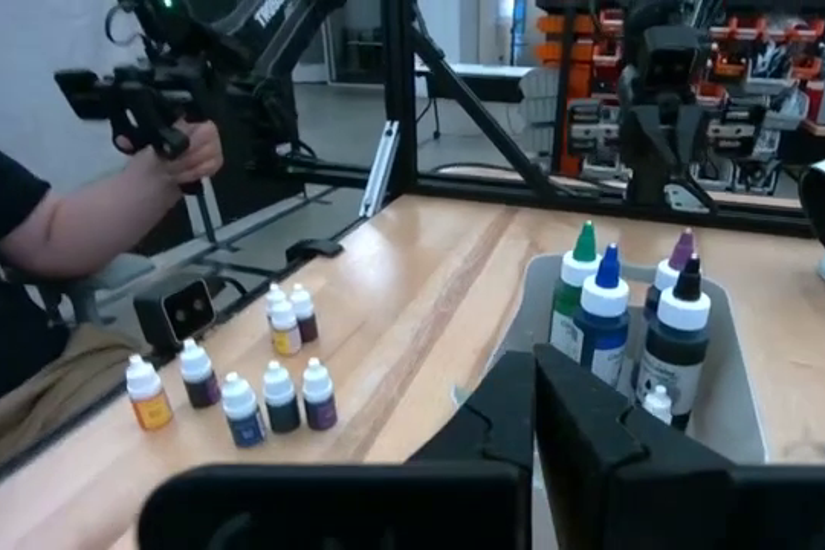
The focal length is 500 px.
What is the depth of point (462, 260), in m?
0.554
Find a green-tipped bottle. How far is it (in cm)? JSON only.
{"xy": [581, 260], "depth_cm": 31.7}
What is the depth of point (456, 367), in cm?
38.2
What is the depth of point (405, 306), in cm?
46.2
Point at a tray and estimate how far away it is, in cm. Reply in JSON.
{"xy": [723, 427], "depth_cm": 27.6}
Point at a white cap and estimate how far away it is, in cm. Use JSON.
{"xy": [317, 388], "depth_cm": 30.3}
